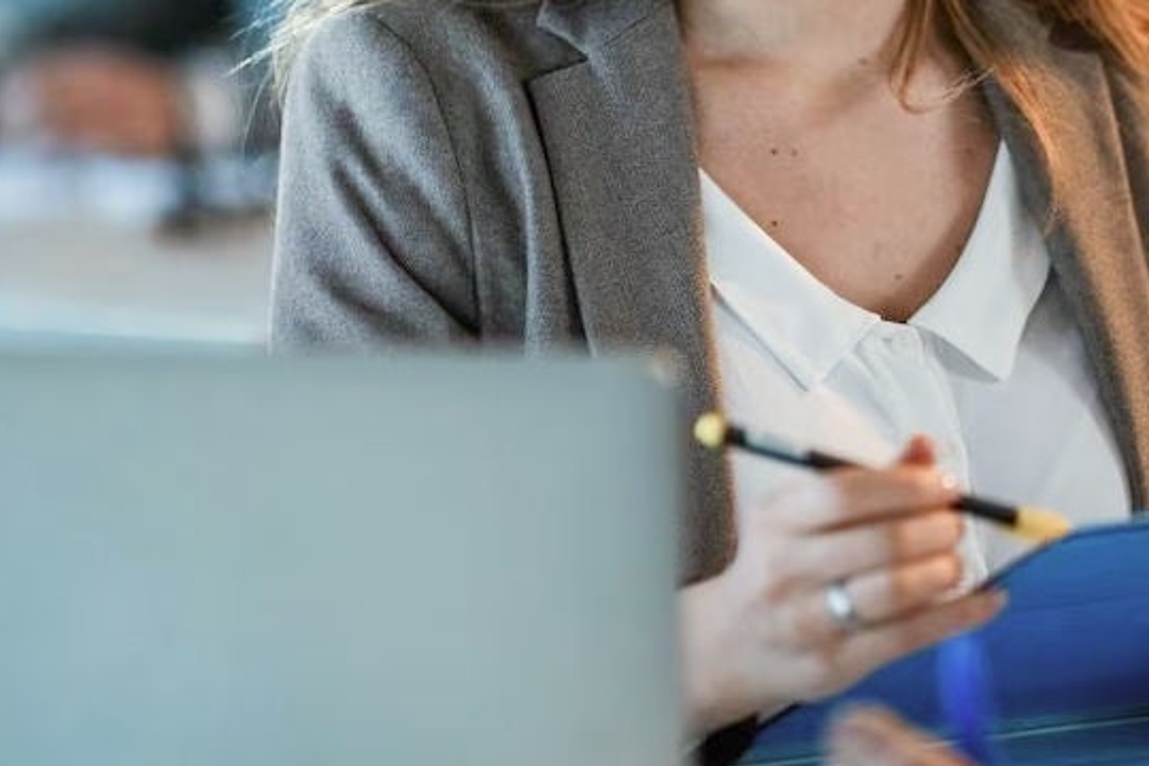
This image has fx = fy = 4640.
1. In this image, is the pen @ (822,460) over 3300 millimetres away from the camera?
no
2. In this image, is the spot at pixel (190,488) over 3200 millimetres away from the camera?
no
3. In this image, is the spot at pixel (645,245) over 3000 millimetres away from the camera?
no
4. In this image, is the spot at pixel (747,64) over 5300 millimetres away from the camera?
no
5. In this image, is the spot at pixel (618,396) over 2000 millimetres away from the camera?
no
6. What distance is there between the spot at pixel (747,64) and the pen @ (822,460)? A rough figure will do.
52 centimetres
